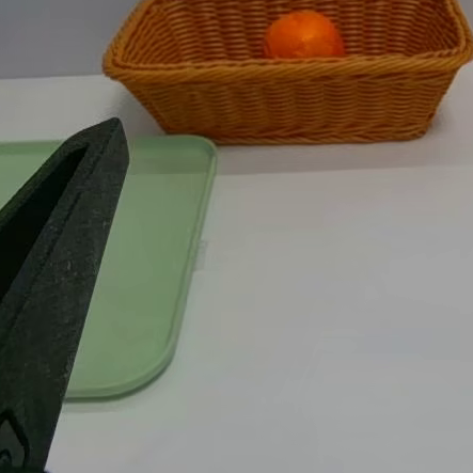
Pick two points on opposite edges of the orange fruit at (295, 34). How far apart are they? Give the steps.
Actual span ≈ 6.1 cm
Opposite edges: (266, 36), (338, 32)
Apparent span = √((338 - 266)² + (36 - 32)²) = 72 px
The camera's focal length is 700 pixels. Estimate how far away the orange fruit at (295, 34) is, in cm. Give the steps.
Depth = focal length · actual span / apparent span = 700 · 6.1 / 72 = 59.3 cm
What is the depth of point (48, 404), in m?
0.086
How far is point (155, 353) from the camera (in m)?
0.393
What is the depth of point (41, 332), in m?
0.084
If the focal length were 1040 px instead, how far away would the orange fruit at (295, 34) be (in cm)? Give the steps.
Depth = focal length · actual span / apparent span = 1040 · 6.1 / 72 = 88.1 cm
